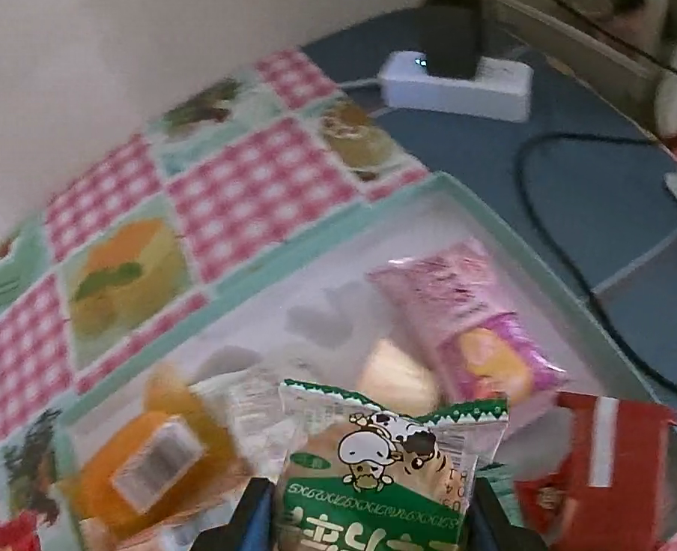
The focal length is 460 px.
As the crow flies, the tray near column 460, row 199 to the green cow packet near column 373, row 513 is 21.0 cm.
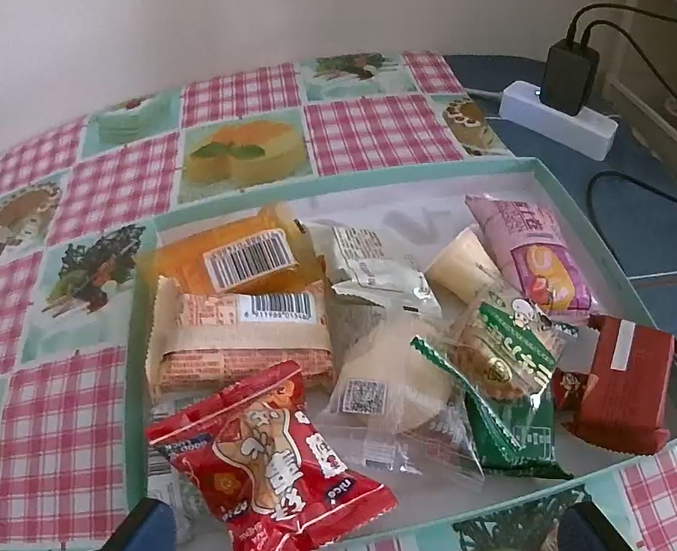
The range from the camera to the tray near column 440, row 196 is 34.1 cm.
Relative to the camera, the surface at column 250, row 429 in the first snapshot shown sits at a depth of 20.2 cm.
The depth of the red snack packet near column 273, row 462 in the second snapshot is 15.1 cm.
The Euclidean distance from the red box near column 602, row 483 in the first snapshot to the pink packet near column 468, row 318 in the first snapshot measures 9.4 cm.
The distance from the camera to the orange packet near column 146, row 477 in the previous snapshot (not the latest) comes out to 19.9 cm.
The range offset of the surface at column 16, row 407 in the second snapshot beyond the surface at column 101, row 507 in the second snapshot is 4.4 cm.
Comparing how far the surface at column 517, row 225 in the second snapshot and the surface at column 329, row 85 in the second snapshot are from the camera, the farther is the surface at column 329, row 85 in the second snapshot.
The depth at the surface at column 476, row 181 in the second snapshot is 34.0 cm.
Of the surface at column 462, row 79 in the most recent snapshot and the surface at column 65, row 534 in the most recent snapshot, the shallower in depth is the surface at column 65, row 534 in the most recent snapshot.
